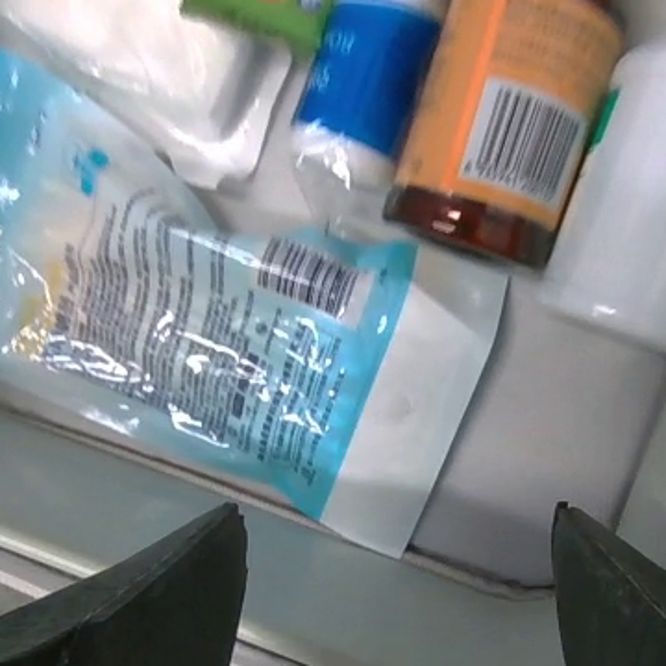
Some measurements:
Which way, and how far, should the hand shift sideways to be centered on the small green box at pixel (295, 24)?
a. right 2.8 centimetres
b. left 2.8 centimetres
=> b. left 2.8 centimetres
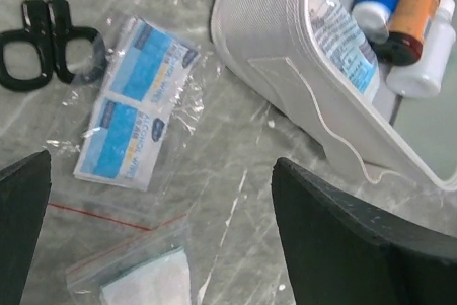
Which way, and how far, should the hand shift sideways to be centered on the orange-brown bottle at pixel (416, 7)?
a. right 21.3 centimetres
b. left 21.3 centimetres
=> a. right 21.3 centimetres
